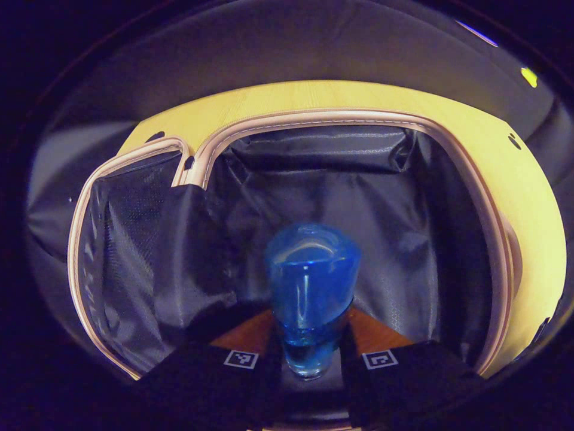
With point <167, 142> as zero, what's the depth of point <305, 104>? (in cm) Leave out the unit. 9.6
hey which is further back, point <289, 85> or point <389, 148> point <289, 85>
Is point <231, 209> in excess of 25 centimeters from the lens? Nope
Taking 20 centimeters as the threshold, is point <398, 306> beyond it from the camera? Nope
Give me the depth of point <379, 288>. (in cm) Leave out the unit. 14.5
